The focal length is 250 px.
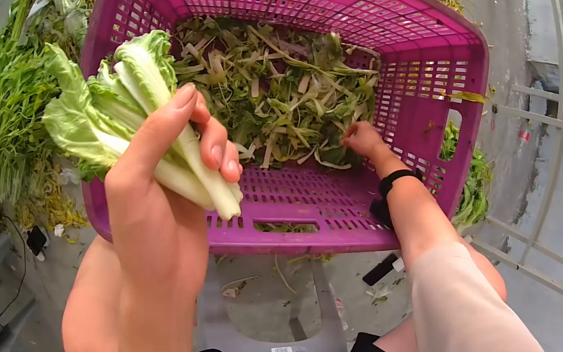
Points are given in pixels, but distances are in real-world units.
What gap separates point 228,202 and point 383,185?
341mm

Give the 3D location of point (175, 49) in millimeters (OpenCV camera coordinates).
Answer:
(-266, -306, 520)

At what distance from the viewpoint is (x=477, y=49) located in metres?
0.302

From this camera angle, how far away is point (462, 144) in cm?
36.7

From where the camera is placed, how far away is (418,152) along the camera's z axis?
1.611 feet

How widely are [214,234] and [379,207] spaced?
308mm

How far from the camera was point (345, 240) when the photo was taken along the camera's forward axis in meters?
0.372

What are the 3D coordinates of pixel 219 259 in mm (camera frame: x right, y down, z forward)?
(-203, 267, 764)

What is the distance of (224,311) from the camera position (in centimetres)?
52.6

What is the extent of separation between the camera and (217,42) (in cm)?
55.2

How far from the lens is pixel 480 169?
76.7 centimetres

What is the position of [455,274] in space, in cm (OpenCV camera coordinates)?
(18.2, 10.6, 20.6)

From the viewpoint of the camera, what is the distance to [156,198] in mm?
119

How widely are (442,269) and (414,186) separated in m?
0.163

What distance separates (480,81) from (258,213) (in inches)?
18.40

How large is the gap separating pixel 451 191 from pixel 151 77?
481mm

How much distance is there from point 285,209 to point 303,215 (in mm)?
38

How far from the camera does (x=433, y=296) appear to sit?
216 millimetres
